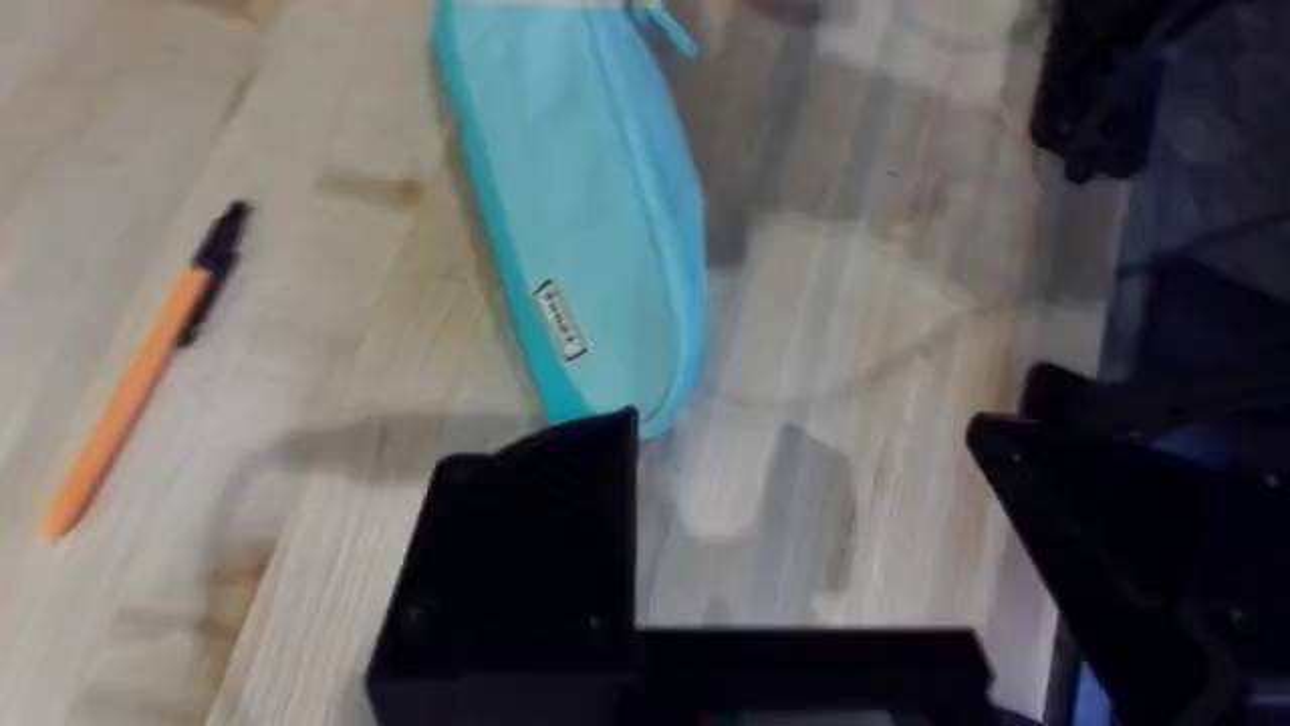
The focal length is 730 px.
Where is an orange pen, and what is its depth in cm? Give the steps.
Pixel: (176, 325)
Opposite edges: (54, 537), (247, 204)
Apparent size = √((247 − 54)² + (537 − 204)²) = 385 px
Physical size ≈ 15.0 cm
Depth = focal length × physical size / apparent size = 730 × 15.0 / 385 = 28.4 cm
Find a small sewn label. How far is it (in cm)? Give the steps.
Pixel: (567, 335)
Opposite edges: (541, 285), (578, 357)
Apparent size = √((578 − 541)² + (357 − 285)²) = 81 px
Physical size ≈ 3.2 cm
Depth = focal length × physical size / apparent size = 730 × 3.2 / 81 = 28.8 cm
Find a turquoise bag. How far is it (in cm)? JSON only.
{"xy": [589, 198], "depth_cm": 27.4}
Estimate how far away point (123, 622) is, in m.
0.281
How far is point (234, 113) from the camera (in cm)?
32.6
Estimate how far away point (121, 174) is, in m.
0.312
